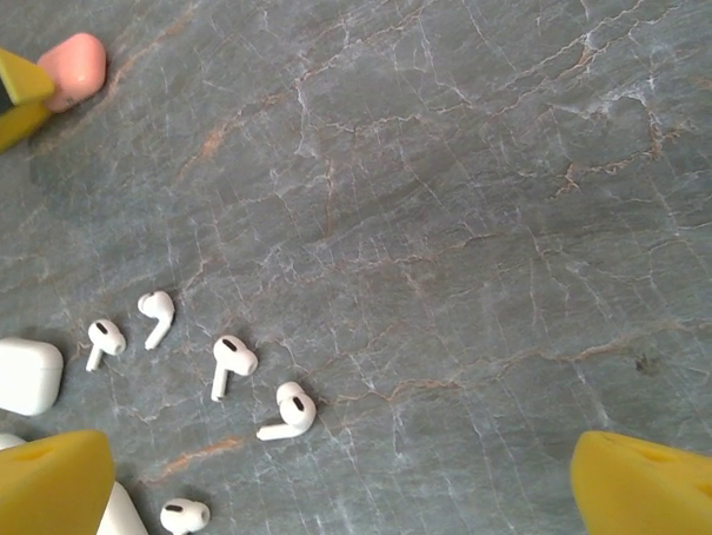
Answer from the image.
In a 1x2 grid whose cells are indexed by increasing x, which cell contains the white earbuds at pixel (232, 360), column 1 or column 0?
(a) column 0
(b) column 1
(a)
In the camera view, which side of the white earbuds at pixel (232, 360), left or right, faces toward the gripper?
(a) right
(b) left
(a)
